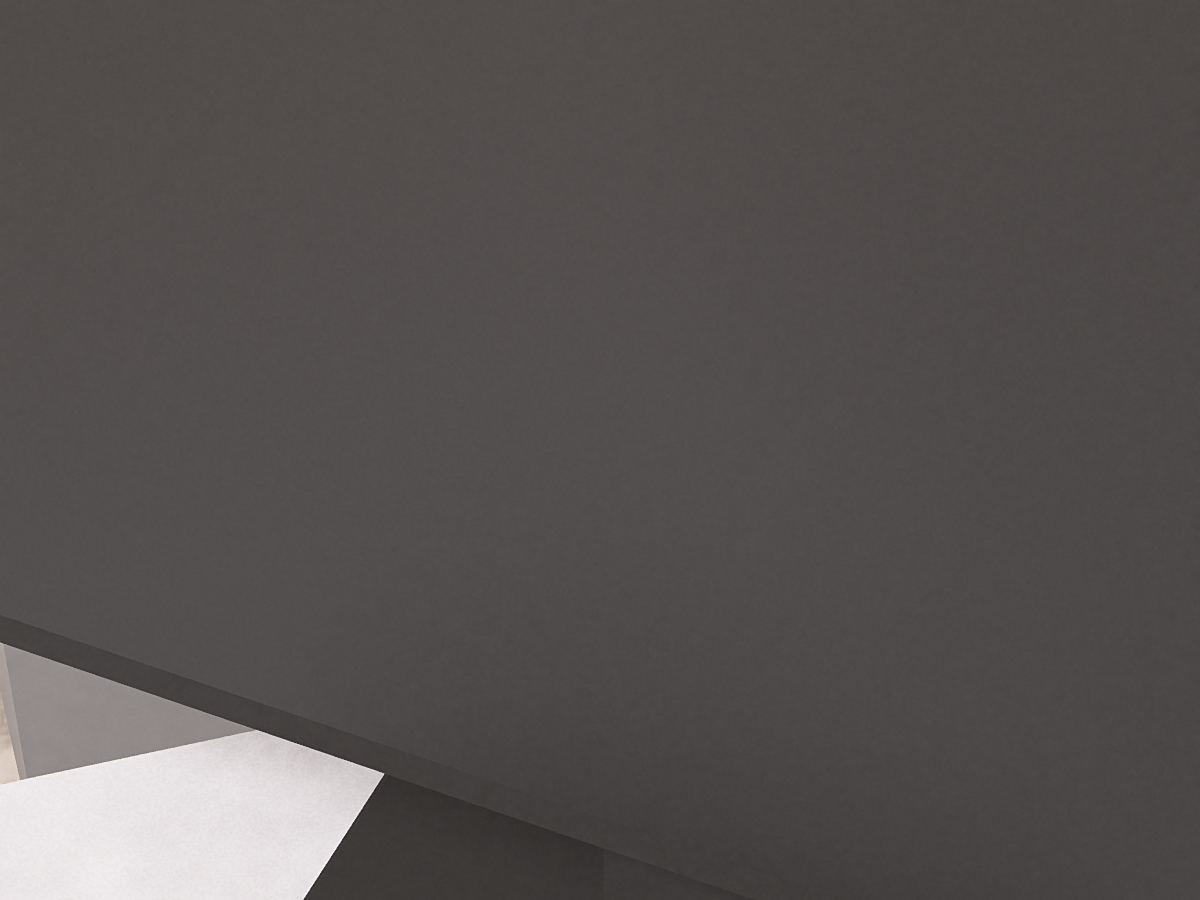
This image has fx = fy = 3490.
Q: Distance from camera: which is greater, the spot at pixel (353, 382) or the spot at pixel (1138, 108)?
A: the spot at pixel (353, 382)
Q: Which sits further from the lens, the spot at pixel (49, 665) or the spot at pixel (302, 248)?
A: the spot at pixel (49, 665)
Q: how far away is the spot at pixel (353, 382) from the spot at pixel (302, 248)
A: about 3.5 centimetres
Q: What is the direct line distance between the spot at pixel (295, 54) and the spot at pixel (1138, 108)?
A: about 17.2 centimetres
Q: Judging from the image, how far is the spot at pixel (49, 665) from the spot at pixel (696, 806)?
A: about 110.5 centimetres
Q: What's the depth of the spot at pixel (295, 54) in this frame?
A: about 68.0 centimetres
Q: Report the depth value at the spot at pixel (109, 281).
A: about 74.7 centimetres
